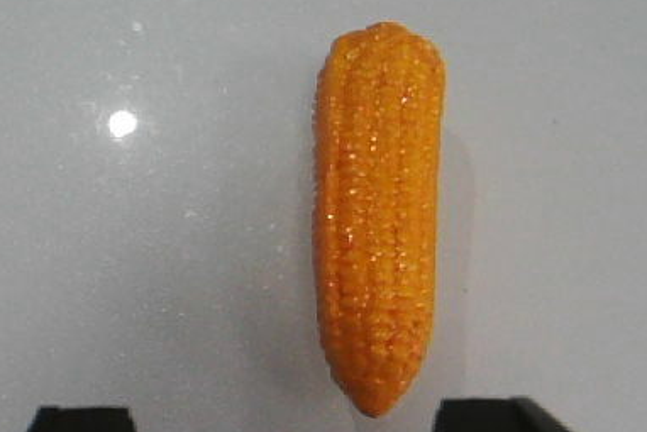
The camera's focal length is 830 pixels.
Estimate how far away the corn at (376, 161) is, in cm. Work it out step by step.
Physical size: about 13.2 cm
Endpoints: (364, 412), (383, 23)
Apparent size = sqrt((383 - 364)^2 + (412 - 23)^2) = 389 px
Depth = focal length * physical size / apparent size = 830 * 13.2 / 389 = 28.2 cm
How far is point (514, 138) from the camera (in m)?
0.32
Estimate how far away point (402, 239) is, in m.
0.26
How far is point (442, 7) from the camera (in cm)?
34.1
